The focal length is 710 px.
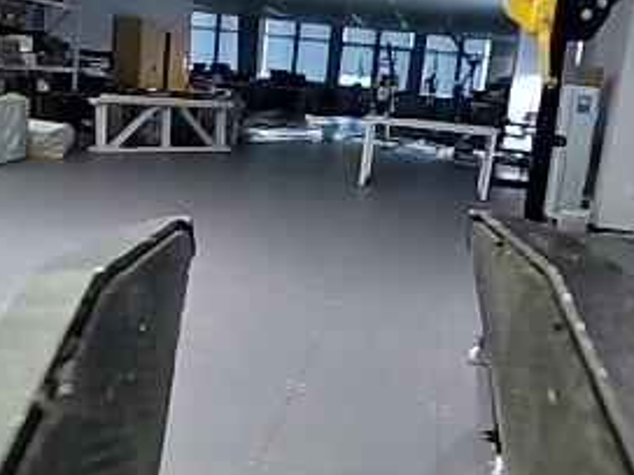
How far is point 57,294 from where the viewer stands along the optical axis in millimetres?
72

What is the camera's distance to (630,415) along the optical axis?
0.198 feet

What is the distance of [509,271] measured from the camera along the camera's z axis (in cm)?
8.4

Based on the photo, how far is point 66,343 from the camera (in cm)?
6.7

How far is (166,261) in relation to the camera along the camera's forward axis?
0.089 metres

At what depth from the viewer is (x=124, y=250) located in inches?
3.17

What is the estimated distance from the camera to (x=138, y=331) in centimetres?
8.1

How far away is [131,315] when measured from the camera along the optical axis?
3.10 inches
